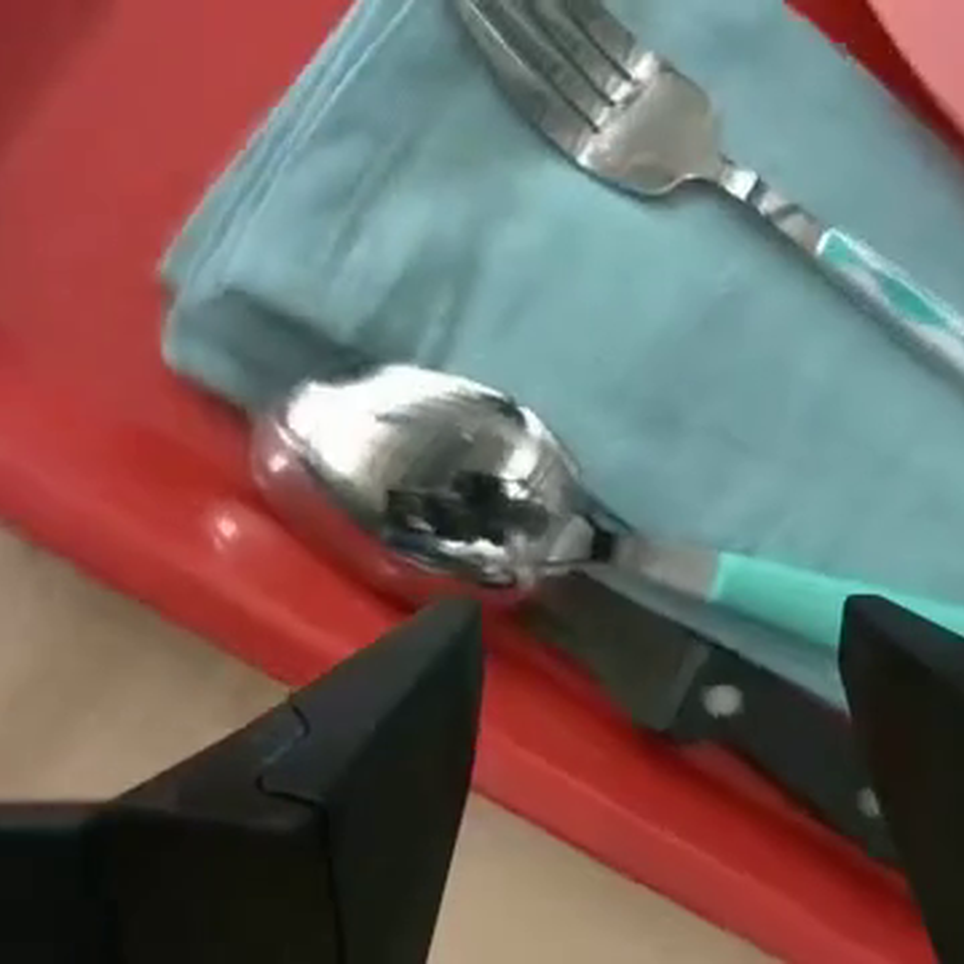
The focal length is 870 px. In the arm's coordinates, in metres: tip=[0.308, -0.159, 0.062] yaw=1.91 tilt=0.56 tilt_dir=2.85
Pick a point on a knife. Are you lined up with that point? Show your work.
Knife: at (670, 670)
Spot straight below the gripper: (545, 619)
Offset right in the image ≈ 0.024 m
Offset up in the image ≈ -0.011 m
Image right, in the arm's axes = (cos(yaw), sin(yaw)) = (cos(1.91), sin(1.91)) = (-0.333, 0.943)
Image up, in the arm's axes = (-sin(yaw), cos(yaw)) = (-0.943, -0.333)
Move = offset right × image right + offset up × image up = 0.024 × (-0.333, 0.943) + (-0.011) × (-0.943, -0.333) = (0.002, 0.026) m
New position = tip + move = (0.308, -0.159) + (0.002, 0.026) = (0.310, -0.133) m
Length of the move = √(0.002² + 0.026²) = 0.026 m
Lined up (within 0.02 m)? 0.026 ≥ 0.02, so no
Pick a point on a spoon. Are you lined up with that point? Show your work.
Spoon: at (435, 491)
Spot straight below the gripper: (545, 619)
Offset right in the image ≈ -0.022 m
Offset up in the image ≈ 0.023 m
Image right, in the arm's axes = (cos(yaw), sin(yaw)) = (cos(1.91), sin(1.91)) = (-0.333, 0.943)
Image up, in the arm's axes = (-sin(yaw), cos(yaw)) = (-0.943, -0.333)
Move = offset right × image right + offset up × image up = -0.022 × (-0.333, 0.943) + 0.023 × (-0.943, -0.333) = (-0.014, -0.028) m
New position = tip + move = (0.308, -0.159) + (-0.014, -0.028) = (0.294, -0.187) m
Length of the move = √((-0.014)² + (-0.028)²) = 0.031 m
Lined up (within 0.02 m)? 0.031 ≥ 0.02, so no
